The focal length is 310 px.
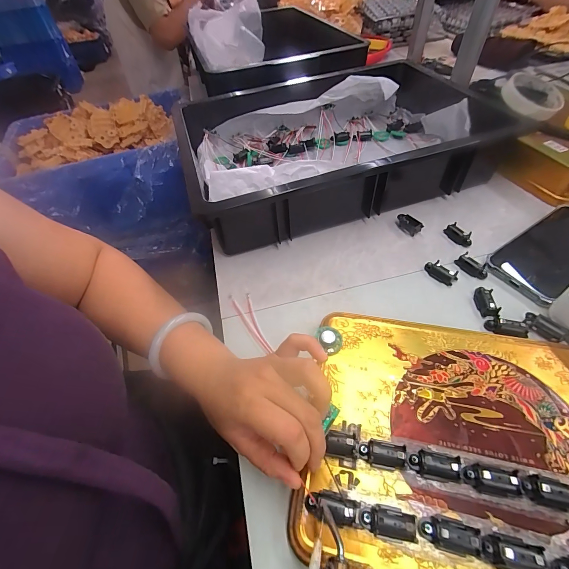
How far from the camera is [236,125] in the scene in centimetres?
53.3

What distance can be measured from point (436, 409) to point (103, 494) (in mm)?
239

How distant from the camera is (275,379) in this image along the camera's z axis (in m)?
0.230

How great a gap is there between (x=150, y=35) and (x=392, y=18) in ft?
2.596

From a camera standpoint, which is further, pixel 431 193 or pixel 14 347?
pixel 431 193

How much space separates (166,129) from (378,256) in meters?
0.879

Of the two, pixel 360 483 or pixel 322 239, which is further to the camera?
pixel 322 239

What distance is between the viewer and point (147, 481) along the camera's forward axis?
7.98 inches

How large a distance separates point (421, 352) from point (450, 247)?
0.164 meters

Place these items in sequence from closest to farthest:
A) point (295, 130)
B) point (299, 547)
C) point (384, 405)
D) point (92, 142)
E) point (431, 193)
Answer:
point (299, 547)
point (384, 405)
point (431, 193)
point (295, 130)
point (92, 142)

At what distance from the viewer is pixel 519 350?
0.291 meters

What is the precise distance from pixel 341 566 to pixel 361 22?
46.64 inches

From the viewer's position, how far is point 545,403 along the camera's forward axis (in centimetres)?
26.2

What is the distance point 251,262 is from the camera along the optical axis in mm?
399

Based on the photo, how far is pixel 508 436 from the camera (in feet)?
0.821

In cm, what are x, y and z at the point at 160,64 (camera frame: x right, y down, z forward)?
(-45.8, -82.0, 108.8)

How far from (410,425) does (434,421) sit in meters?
0.020

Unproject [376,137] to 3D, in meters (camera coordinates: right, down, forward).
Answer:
(0.167, -0.269, 0.546)

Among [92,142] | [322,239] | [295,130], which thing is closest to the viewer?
[322,239]

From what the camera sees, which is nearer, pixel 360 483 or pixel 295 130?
pixel 360 483

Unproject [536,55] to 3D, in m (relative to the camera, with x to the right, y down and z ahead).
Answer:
(0.603, -0.550, 0.701)

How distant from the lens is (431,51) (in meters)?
0.894

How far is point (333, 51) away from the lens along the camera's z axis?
0.576 m
